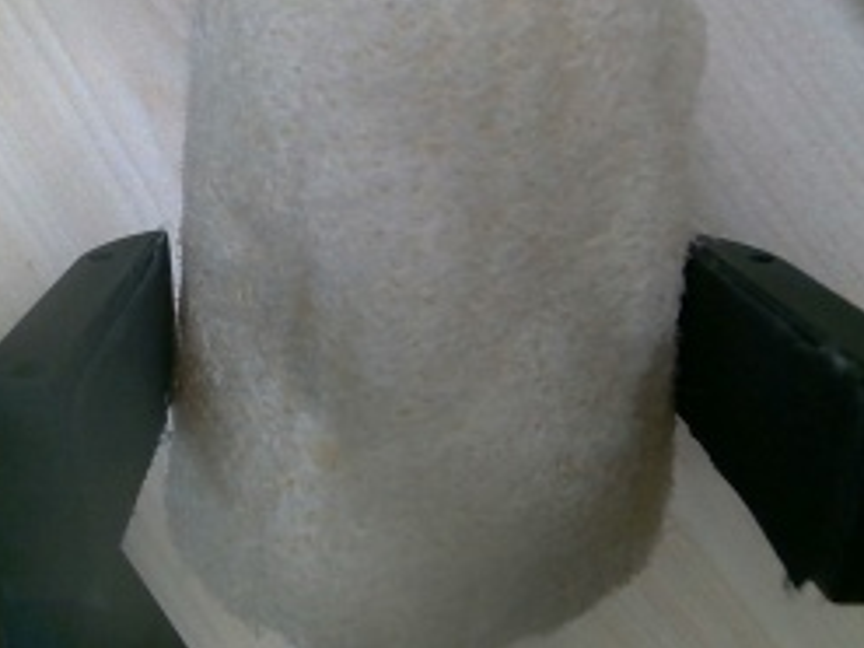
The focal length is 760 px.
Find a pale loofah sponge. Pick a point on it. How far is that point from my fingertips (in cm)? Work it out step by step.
Where the fingertips would meet: at (412, 278), depth: about 11.2 cm
Pale loofah sponge: at (449, 57), depth: about 6.9 cm
Ahead = object depth - fingertip depth = 6.9 - 11.2 = -4.3 cm
Right of the fingertips: about 0.0 cm
Down from the fingertips: about -2.2 cm
Distance = sqrt(ahead^2 + right^2 + down^2) = sqrt((-4.3)^2 + 0.0^2 + (-2.2)^2) = 4.8 cm
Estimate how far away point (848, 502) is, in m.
0.07
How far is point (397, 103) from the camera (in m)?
0.07
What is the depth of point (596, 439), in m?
0.08
